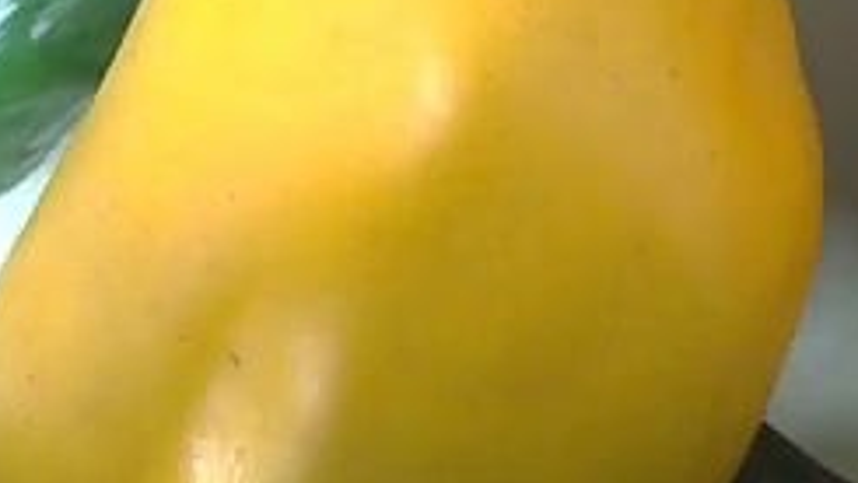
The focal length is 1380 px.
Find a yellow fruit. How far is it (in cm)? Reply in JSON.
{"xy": [393, 313], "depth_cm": 8.8}
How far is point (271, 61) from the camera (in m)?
0.090
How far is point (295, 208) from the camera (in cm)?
8.8
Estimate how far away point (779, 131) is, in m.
0.097
